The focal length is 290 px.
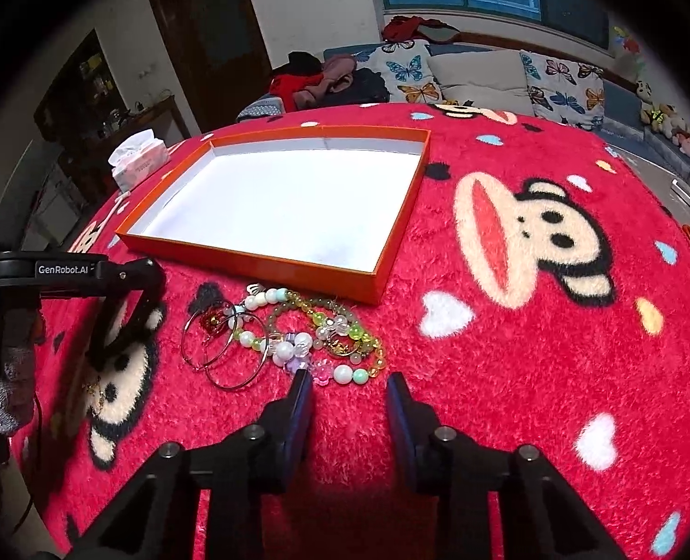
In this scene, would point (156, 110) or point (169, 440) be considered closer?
point (169, 440)

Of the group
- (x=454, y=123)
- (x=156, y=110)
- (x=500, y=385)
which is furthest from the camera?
(x=156, y=110)

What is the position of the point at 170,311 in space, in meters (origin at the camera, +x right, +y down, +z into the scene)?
(-0.136, 0.022, 0.192)

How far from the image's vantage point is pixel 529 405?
11.0 cm

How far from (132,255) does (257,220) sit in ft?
0.560

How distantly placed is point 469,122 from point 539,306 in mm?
294

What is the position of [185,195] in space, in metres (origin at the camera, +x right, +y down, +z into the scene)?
(-0.201, -0.110, 0.310)

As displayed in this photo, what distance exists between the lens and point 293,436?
0.080 metres

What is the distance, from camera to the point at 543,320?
13.8 centimetres

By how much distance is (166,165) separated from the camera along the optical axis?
0.451m

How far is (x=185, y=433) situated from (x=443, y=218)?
0.229 m

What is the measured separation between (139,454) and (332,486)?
5.00 inches

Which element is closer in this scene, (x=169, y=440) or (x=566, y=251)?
(x=169, y=440)

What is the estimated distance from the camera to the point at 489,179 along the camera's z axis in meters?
0.228

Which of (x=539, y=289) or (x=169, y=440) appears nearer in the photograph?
(x=169, y=440)

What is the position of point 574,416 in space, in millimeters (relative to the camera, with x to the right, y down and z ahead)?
(117, 66, 96)

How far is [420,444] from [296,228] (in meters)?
0.184

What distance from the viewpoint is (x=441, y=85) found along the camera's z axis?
131.5cm

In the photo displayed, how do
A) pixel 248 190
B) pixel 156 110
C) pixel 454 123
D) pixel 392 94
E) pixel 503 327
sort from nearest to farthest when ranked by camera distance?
1. pixel 503 327
2. pixel 248 190
3. pixel 454 123
4. pixel 392 94
5. pixel 156 110

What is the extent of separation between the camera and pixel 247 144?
33.5 centimetres

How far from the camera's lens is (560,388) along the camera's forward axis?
0.109 meters

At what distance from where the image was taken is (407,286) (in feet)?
0.568
